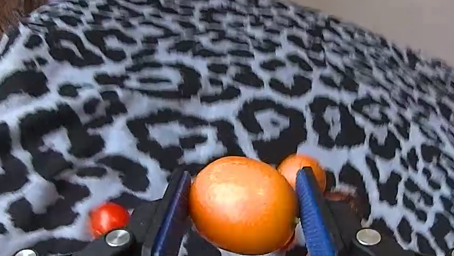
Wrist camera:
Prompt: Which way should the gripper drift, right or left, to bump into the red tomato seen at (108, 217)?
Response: left

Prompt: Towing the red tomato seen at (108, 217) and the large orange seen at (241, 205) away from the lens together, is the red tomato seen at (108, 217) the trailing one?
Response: no

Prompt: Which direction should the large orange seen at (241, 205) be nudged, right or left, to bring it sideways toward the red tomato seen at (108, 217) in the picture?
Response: left

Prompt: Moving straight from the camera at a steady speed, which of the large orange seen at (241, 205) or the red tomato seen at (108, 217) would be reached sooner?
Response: the large orange

